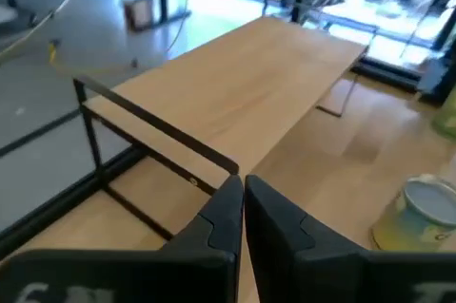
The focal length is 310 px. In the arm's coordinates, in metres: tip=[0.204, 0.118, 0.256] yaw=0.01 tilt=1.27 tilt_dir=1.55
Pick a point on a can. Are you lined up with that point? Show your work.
Can: at (429, 209)
Spot straight below the gripper: below the picture
Gap right in the picture ≈ 0.231 m
Gap up in the picture ≈ 0.131 m
Picture right, in the arm's axes = (cos(yaw), sin(yaw)) = (cos(0.01), sin(0.01)) = (1.000, 0.010)
Picture up, in the arm's axes = (-sin(yaw), cos(yaw)) = (-0.010, 1.000)
Move = gap right × picture right + gap up × picture up = 0.231 × (1.000, 0.010) + 0.131 × (-0.010, 1.000) = (0.230, 0.133) m
Goal = tip + move = (0.204, 0.118) + (0.230, 0.133) = (0.434, 0.251) m
Length of the move = √(0.230² + 0.133²) = 0.266 m
Lined up (within 0.02 m)? 0.266 ≥ 0.02, so no
